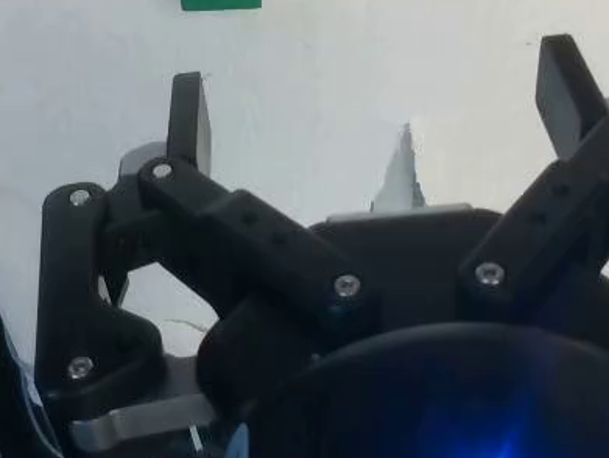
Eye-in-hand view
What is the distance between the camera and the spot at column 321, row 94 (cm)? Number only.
68.4
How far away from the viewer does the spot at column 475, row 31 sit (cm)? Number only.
64.7
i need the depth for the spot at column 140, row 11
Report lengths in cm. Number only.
63.1
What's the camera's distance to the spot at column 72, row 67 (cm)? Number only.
66.3
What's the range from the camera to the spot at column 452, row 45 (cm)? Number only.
65.5
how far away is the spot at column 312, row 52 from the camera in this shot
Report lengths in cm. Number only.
65.6
